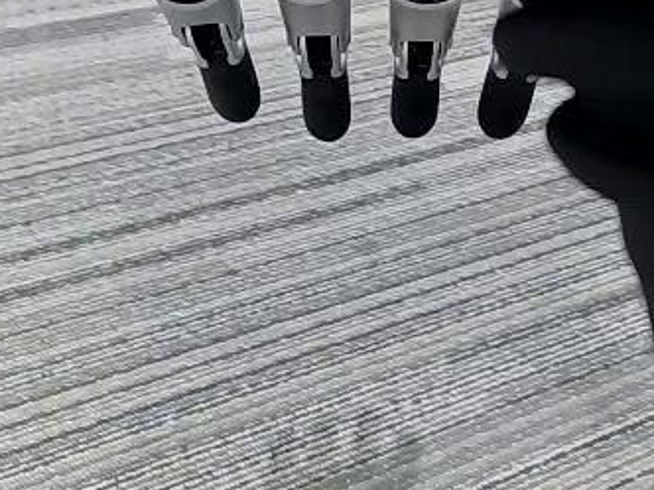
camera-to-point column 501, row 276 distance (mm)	365
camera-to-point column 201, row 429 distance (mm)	305
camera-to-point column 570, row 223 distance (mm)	393
